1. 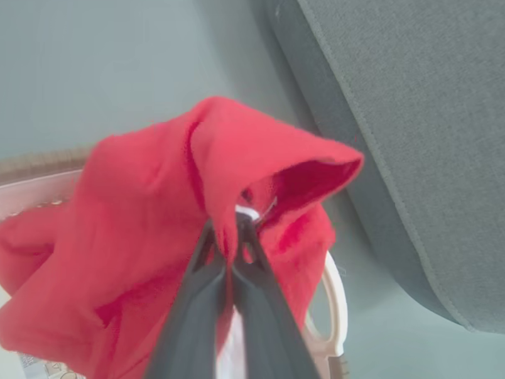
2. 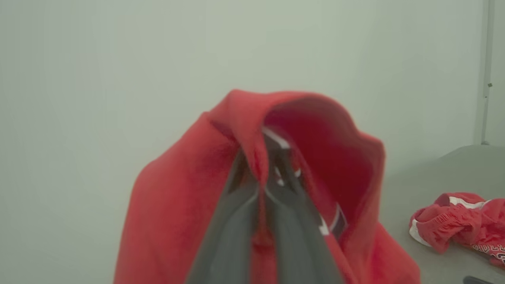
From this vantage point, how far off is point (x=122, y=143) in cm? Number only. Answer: 52.2
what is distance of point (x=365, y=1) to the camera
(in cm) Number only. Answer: 78.9
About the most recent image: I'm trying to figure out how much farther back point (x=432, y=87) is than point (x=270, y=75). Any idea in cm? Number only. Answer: 37.5
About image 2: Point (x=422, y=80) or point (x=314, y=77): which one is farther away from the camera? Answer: point (x=422, y=80)
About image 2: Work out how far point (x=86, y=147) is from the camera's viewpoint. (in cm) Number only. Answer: 49.1
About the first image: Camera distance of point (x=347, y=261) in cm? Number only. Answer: 45.5
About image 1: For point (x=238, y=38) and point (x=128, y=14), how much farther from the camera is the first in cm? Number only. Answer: 8.9
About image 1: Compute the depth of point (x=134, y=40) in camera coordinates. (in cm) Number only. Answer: 37.9
